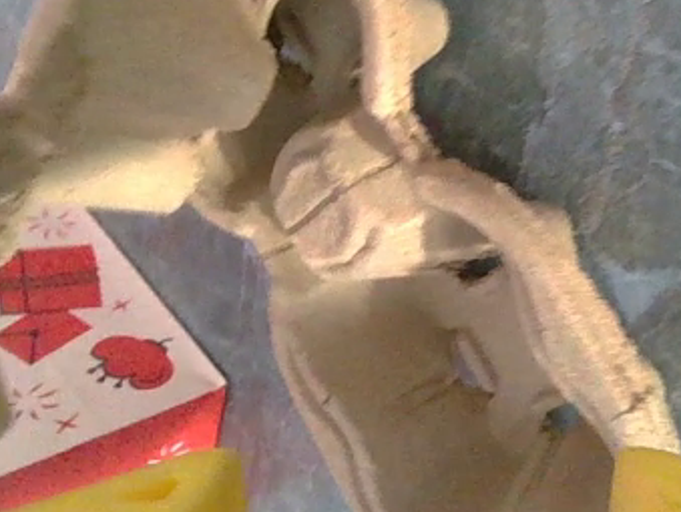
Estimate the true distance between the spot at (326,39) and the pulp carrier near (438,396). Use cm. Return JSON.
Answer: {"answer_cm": 10.3}
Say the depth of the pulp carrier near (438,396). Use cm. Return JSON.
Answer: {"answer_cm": 22.2}
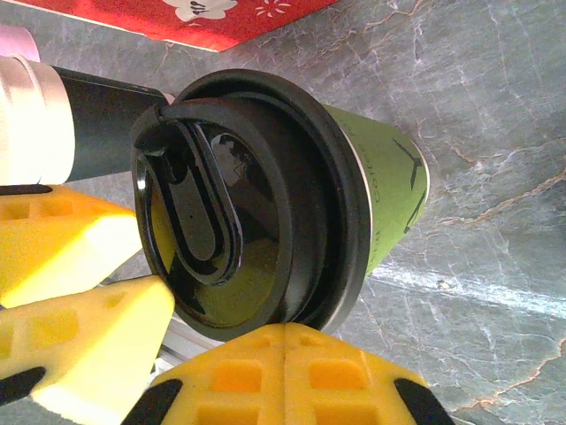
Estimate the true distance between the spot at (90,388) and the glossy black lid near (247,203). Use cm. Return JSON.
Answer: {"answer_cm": 5.8}
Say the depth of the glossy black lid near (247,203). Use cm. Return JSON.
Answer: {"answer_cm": 9.3}
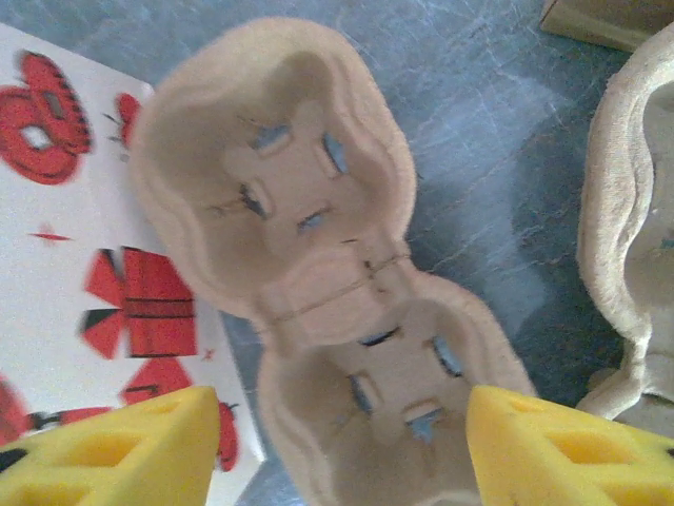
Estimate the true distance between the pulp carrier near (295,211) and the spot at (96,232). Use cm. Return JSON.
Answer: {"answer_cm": 8.6}
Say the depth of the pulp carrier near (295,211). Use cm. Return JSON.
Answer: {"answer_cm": 20.4}
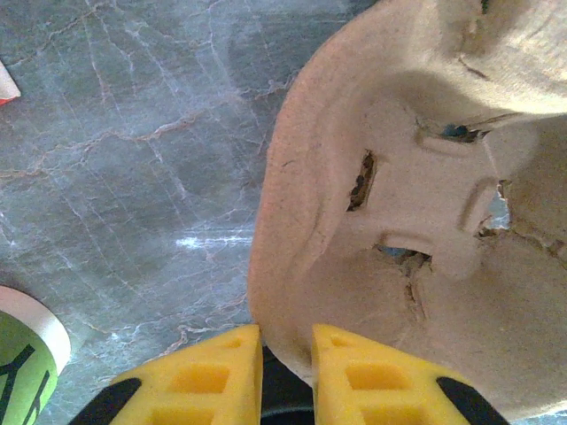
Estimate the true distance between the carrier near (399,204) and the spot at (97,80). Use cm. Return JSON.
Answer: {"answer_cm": 11.1}
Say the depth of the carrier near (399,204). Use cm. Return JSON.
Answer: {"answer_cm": 11.8}
